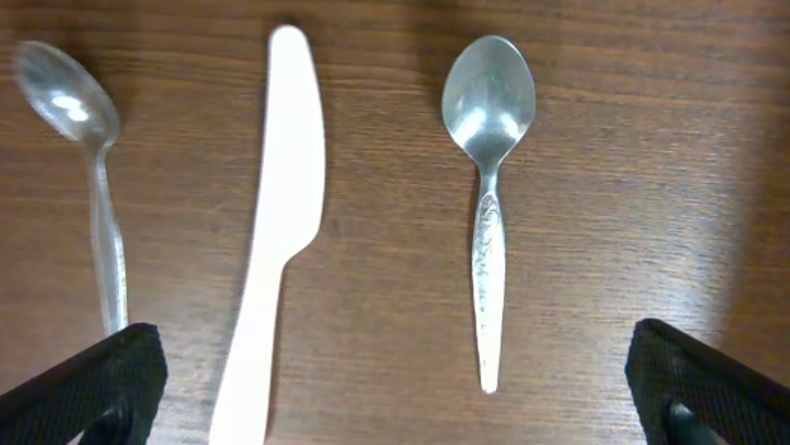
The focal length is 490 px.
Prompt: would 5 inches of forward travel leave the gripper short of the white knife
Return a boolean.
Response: False

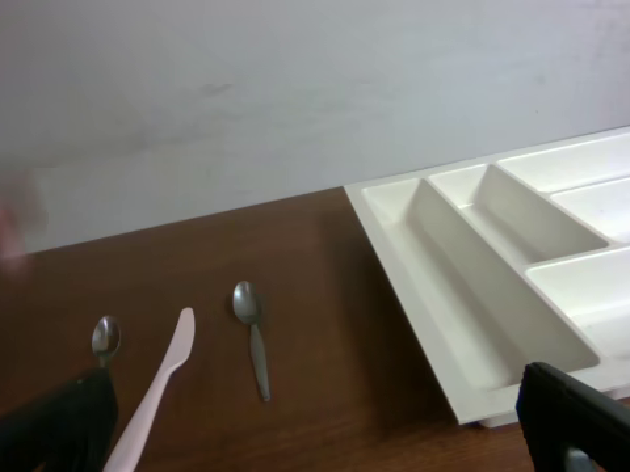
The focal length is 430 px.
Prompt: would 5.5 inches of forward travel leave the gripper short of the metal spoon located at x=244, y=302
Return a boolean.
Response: True

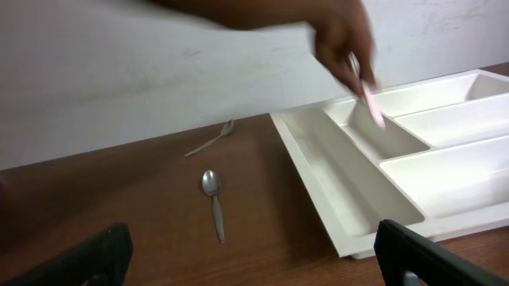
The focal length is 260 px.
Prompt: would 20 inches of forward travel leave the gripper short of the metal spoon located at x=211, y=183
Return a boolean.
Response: False

